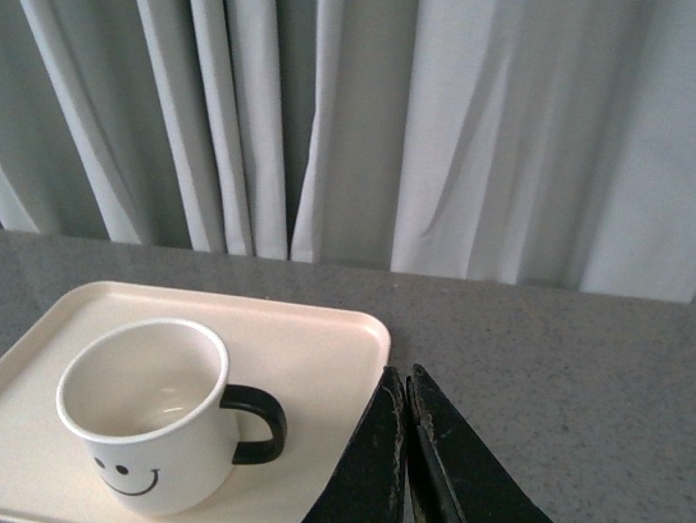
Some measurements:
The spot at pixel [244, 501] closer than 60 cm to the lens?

yes

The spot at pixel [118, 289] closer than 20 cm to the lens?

no

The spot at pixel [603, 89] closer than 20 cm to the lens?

no

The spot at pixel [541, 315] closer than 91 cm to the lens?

yes

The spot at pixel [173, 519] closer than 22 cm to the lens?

no

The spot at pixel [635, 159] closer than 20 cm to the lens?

no

